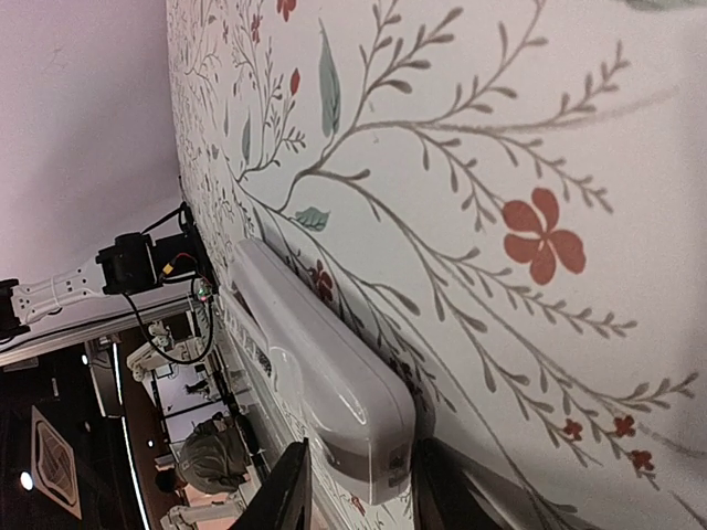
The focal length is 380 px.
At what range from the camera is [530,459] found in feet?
0.20

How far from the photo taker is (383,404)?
83mm

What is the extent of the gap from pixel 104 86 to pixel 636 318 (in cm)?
74.2

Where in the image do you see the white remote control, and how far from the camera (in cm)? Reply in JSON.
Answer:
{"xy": [309, 364], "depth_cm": 10.1}

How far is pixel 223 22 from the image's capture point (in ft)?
0.55

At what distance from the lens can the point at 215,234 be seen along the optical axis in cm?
35.3

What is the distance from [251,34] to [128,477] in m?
5.19

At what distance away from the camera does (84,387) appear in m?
3.94

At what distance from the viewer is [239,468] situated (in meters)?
2.53

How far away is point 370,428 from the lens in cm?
8.0

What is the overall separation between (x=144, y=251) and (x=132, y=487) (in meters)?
4.75

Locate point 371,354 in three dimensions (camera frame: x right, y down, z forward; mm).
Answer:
(4, 24, 96)

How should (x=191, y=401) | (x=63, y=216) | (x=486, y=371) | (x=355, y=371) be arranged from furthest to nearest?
(x=191, y=401), (x=63, y=216), (x=355, y=371), (x=486, y=371)

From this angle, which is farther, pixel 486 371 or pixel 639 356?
pixel 486 371

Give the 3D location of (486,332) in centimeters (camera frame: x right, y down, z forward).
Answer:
(2.4, 1.3, 6.5)

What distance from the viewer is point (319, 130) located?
0.10 meters

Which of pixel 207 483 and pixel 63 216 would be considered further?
pixel 207 483

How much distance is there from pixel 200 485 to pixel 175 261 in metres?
2.71
